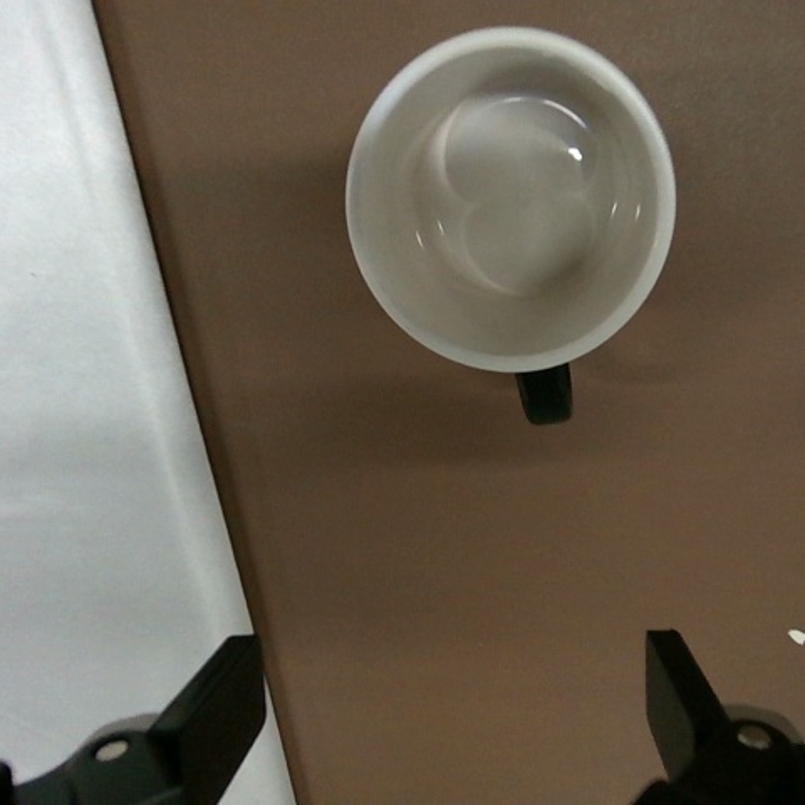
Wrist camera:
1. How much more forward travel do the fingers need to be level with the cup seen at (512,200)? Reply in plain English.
Moving straight along its axis, the tool tip reaches the level of the cup seen at (512,200) after 0.119 m.
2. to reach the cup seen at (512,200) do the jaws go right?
yes
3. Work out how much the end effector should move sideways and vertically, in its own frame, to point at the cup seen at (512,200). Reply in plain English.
Aligning the claw with the cup seen at (512,200) in the gripper's own frame takes 0.017 m to the right and 0.131 m up.
